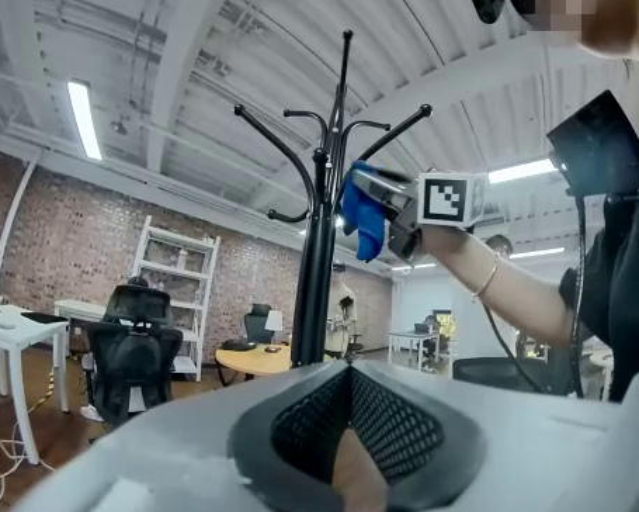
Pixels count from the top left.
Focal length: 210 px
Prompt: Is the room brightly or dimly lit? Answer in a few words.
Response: Brightly lit

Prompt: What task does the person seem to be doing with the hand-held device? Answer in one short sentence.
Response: They seem to be hanging a blue cloth item on a coat rack or taking it off.

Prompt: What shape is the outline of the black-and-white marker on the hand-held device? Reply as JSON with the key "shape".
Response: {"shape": "square"}

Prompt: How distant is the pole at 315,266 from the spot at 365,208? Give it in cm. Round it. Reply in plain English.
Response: I'd say 12 cm.

